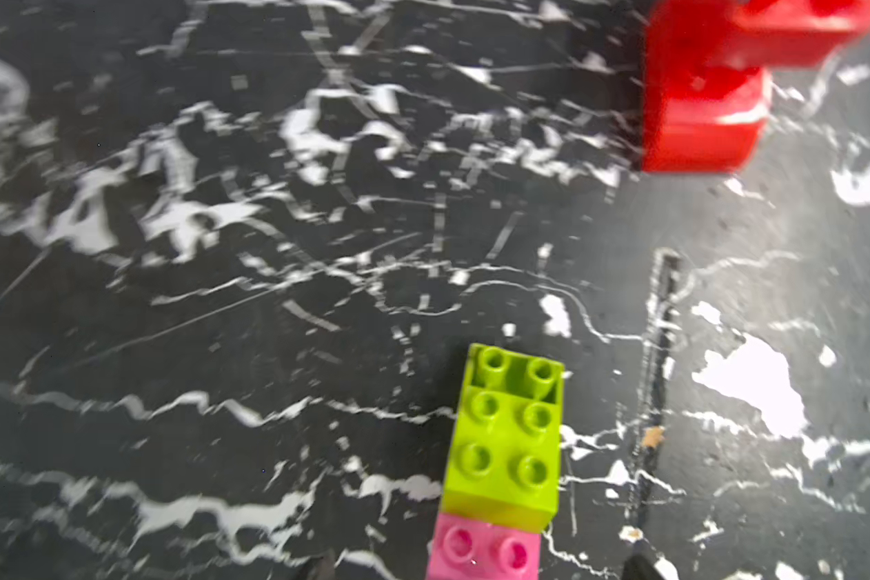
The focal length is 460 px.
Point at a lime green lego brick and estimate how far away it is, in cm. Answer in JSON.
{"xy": [501, 477], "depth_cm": 12.6}
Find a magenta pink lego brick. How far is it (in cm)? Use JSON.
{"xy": [482, 558], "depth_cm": 13.2}
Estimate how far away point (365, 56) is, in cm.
16.0
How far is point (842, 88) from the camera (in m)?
0.16
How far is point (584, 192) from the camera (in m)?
0.16
